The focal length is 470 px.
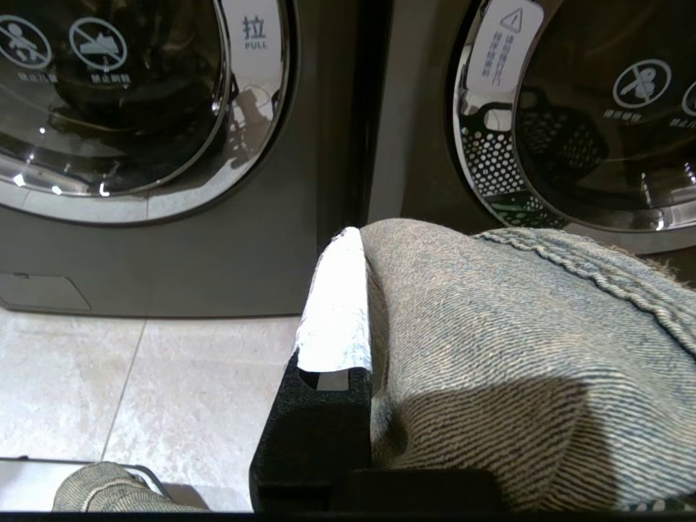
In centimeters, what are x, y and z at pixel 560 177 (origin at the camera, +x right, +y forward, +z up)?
(27.1, 60.4, 10.6)

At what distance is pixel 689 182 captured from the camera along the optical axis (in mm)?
606

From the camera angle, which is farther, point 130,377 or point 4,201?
point 130,377

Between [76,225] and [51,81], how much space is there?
9.27 inches

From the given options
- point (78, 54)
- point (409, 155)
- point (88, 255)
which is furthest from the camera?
point (88, 255)

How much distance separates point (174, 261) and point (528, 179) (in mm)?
544

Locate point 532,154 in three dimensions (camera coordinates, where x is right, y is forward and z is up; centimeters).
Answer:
(22.1, 56.8, 12.8)

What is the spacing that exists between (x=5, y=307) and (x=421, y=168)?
814mm

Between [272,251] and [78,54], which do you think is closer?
[78,54]

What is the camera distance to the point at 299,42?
491mm

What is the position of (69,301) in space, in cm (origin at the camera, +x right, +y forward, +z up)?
(-50.6, 86.1, -7.4)

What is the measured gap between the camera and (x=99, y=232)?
702 millimetres

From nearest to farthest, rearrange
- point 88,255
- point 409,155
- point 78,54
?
point 78,54 → point 409,155 → point 88,255

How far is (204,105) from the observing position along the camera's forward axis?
1.785ft

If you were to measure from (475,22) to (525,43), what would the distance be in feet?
0.174

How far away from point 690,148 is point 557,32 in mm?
251

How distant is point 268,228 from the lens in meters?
0.716

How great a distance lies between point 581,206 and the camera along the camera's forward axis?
0.640 m

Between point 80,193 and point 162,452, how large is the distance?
435 mm

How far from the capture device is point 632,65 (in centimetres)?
47.7

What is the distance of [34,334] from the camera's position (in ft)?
2.913

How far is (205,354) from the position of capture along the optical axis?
884mm

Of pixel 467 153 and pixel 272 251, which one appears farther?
pixel 272 251
